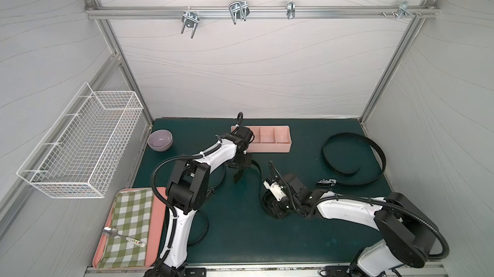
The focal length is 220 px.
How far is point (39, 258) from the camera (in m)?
0.59
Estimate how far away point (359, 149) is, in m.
1.11
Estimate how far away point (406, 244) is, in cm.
44.3
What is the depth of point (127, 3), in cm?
81.6
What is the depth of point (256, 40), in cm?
93.0
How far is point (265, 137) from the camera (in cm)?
116.1
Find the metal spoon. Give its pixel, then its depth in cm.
(108, 231), 82.8 cm
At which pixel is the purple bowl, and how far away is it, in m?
(160, 140), 1.102 m
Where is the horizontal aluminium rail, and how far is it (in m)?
(91, 12), 0.782 m
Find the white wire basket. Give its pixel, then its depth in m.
(81, 155), 0.694 m
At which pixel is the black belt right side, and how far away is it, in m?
(328, 182), 0.956 m
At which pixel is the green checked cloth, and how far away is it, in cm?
(132, 212), 89.5 cm
